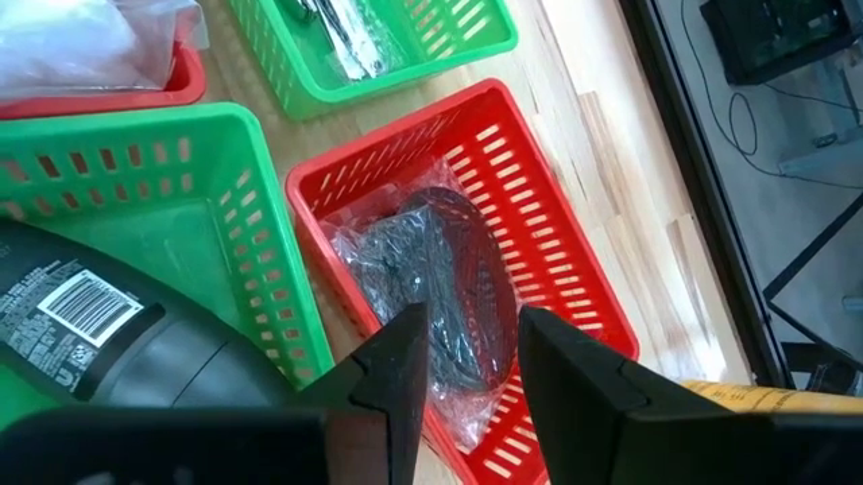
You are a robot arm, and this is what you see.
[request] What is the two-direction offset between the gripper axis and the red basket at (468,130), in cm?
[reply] Right: 0.8 cm and up: 3.4 cm.
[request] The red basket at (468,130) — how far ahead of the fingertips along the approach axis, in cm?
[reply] Approximately 12.5 cm.
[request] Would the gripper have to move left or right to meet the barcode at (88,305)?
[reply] Left.
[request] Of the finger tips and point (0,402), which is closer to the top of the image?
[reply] The finger tips.
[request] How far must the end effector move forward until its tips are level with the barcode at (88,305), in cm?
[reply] Approximately 1.8 cm.
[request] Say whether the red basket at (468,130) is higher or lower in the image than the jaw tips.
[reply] Higher.
